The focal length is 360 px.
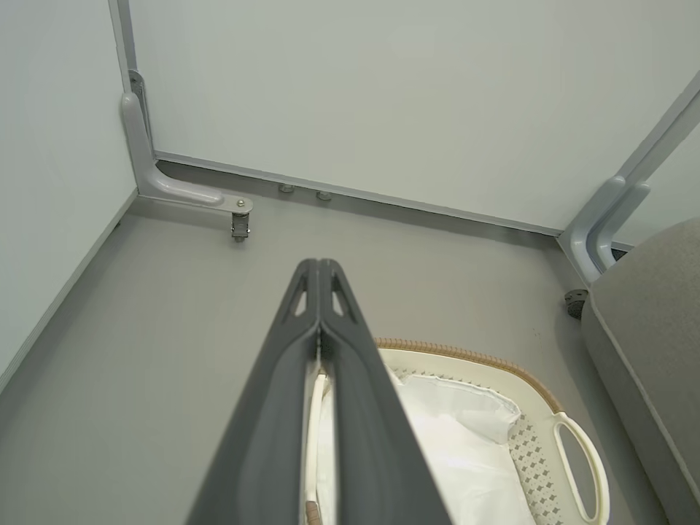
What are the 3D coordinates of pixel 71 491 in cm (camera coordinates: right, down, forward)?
(-31.8, 26.6, 37.1)

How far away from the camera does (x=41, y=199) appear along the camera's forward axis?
36.2 centimetres

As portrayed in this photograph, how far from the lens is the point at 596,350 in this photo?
64.6cm

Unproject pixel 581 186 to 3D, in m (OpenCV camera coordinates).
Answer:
(0.480, -0.160, 0.780)

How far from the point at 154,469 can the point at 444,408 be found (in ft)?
1.244

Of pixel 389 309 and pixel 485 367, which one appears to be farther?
pixel 389 309

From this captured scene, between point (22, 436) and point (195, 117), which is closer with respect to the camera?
point (22, 436)

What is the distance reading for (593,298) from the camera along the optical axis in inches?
25.97

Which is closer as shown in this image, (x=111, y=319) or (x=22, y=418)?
(x=22, y=418)

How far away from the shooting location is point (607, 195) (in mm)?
783

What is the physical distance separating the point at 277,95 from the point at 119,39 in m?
0.257

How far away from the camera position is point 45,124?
345 millimetres

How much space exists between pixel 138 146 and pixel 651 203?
1041 millimetres

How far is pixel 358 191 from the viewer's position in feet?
2.539

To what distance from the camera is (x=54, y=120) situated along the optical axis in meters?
0.357

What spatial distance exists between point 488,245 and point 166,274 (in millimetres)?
710

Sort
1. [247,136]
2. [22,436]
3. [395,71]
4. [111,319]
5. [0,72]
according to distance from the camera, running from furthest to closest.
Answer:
[247,136]
[395,71]
[111,319]
[22,436]
[0,72]

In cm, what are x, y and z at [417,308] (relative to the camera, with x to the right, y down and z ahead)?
(12.6, 8.6, 69.3)

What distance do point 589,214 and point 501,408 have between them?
21.57 inches

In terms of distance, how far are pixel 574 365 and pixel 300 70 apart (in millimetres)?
727

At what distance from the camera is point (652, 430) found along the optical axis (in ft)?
1.724

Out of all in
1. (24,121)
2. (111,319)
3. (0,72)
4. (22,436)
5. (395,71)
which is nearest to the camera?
(0,72)

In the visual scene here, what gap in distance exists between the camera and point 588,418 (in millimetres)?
630
